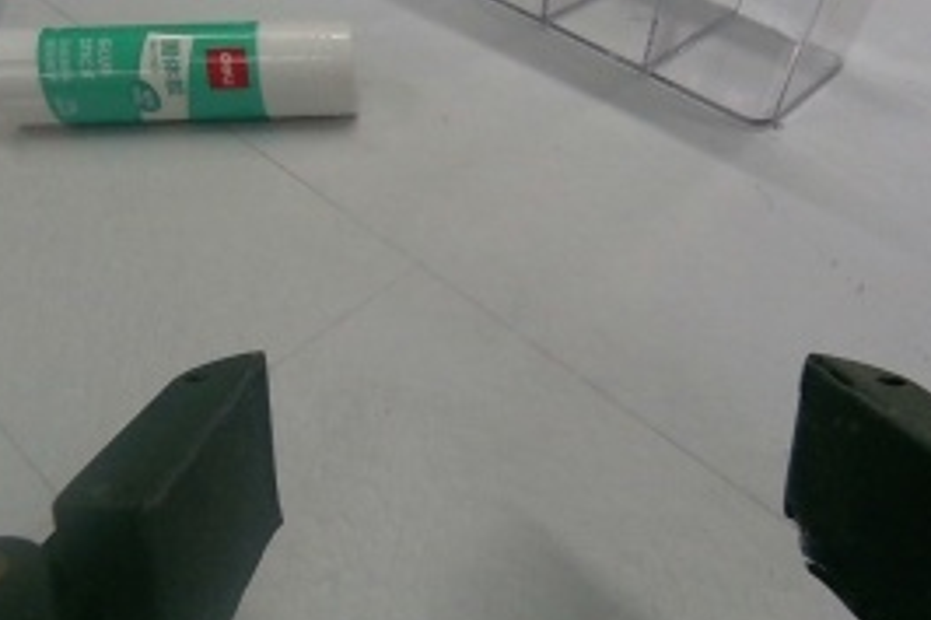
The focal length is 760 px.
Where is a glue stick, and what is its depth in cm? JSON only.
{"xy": [211, 71], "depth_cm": 20.0}
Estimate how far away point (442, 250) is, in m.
0.190
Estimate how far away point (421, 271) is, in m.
0.185
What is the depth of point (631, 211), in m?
0.202
